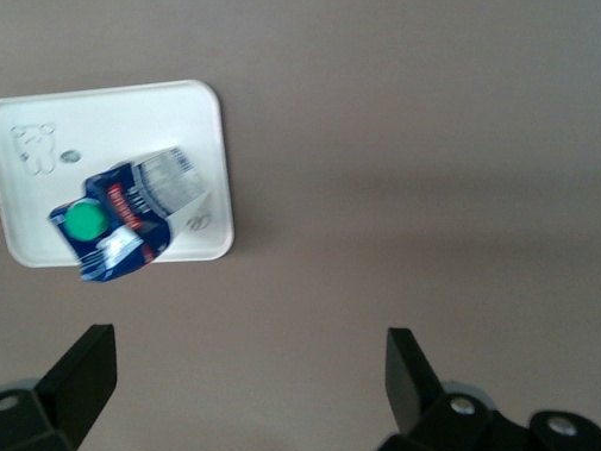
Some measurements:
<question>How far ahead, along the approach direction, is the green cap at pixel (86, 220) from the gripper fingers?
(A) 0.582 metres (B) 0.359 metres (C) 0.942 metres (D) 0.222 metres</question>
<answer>(D)</answer>
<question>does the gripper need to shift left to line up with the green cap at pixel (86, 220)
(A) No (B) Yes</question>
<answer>(B)</answer>
